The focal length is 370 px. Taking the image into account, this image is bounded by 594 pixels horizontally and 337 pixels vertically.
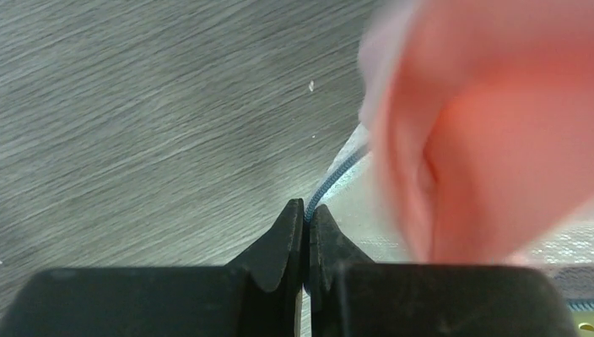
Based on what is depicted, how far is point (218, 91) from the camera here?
0.20 m

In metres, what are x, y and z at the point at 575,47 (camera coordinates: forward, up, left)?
(0.218, 0.076, -0.174)

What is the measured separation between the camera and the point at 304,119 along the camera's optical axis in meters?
0.21

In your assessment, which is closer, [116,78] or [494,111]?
[116,78]

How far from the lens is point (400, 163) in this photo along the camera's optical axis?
0.20m

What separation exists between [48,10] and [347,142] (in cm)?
16.4

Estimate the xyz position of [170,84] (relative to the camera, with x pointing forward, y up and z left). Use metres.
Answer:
(0.192, 0.044, 0.066)

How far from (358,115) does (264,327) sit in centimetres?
17.3

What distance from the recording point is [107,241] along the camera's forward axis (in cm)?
19.9

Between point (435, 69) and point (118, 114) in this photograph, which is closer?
point (118, 114)

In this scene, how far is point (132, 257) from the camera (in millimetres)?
203

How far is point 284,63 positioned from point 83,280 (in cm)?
18.0

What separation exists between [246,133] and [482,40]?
0.15 meters

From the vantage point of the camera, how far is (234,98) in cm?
19.8

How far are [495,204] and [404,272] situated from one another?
7.85 inches

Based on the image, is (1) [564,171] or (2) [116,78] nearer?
(2) [116,78]

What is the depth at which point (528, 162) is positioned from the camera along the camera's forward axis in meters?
0.21

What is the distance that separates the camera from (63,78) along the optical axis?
182 millimetres

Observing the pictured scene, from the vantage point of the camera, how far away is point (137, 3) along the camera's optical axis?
18.2cm

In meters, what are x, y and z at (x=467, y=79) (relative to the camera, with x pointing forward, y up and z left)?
(0.214, 0.053, -0.102)

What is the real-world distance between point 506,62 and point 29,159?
270mm
